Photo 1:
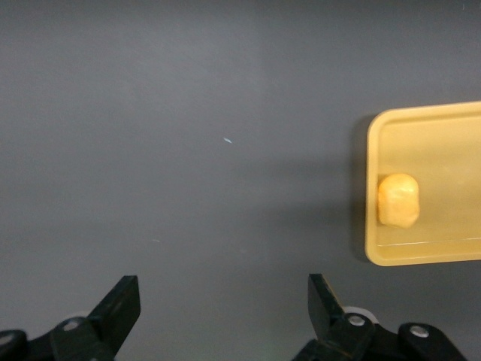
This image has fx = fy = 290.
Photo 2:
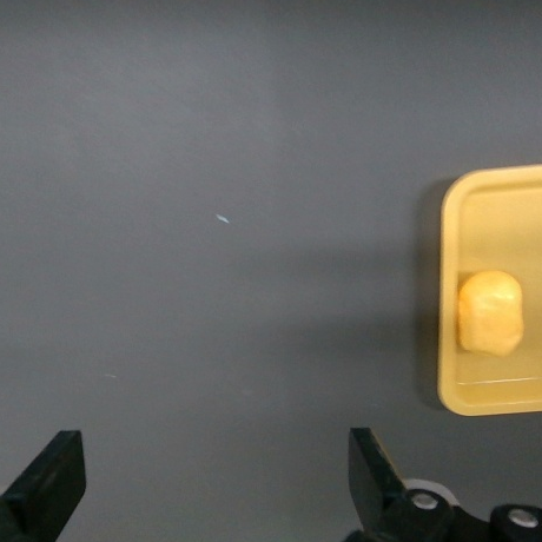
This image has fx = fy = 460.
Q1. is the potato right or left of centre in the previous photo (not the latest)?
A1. right

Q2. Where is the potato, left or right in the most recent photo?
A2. right

